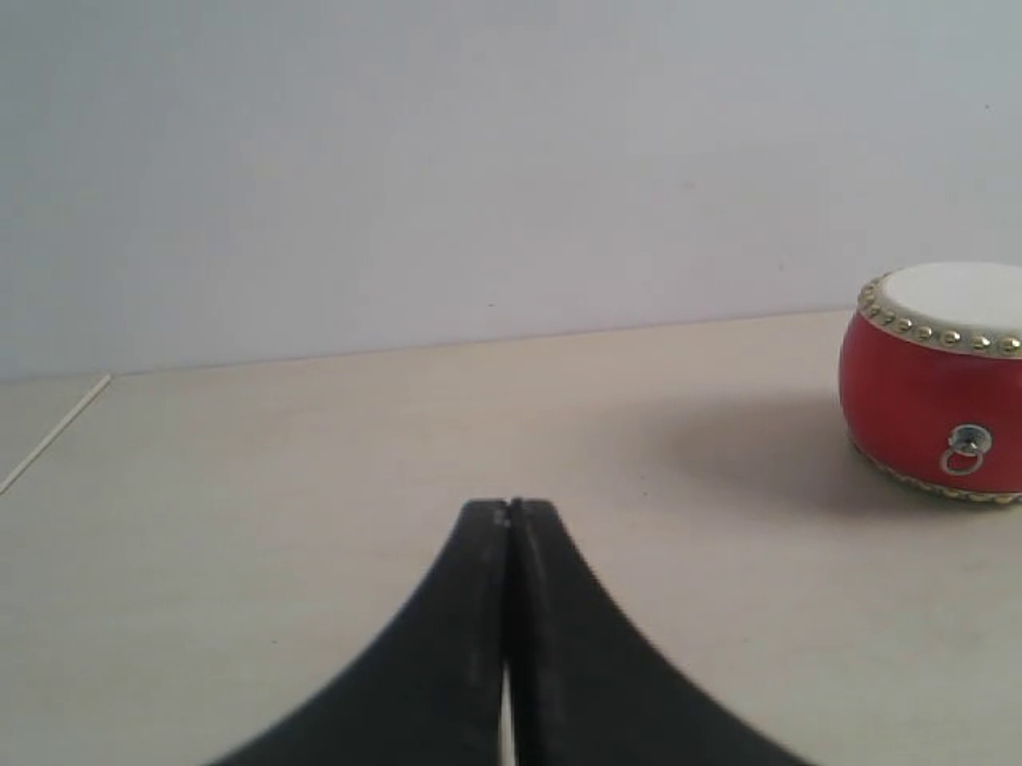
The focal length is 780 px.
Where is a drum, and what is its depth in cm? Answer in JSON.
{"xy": [931, 350], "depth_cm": 40.7}
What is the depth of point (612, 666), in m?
0.074
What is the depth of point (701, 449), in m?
0.499
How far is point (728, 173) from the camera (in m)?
0.647
